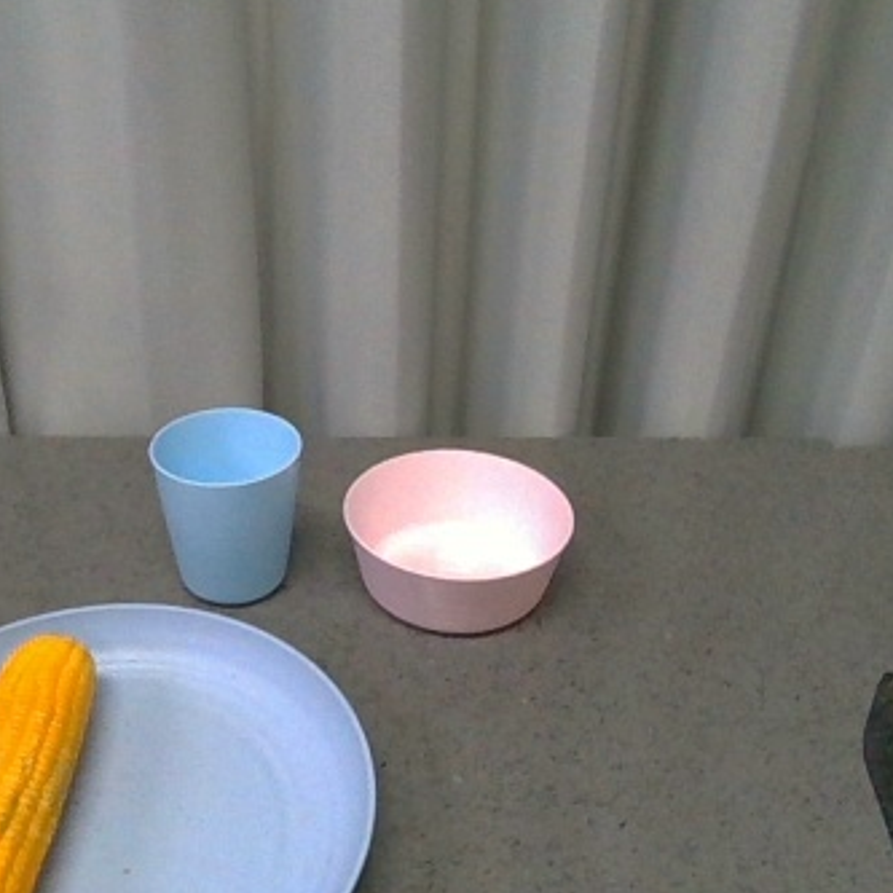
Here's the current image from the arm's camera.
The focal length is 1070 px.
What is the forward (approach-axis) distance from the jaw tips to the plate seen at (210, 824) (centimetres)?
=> 22.3 centimetres ahead.
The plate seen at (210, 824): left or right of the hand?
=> Confirmed: left.
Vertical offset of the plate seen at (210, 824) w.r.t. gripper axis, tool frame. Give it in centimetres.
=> Roughly 27.3 centimetres down.
